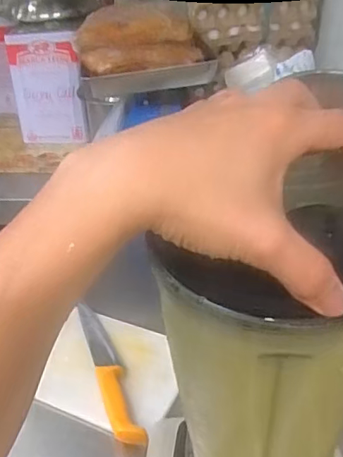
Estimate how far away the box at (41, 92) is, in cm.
165.5
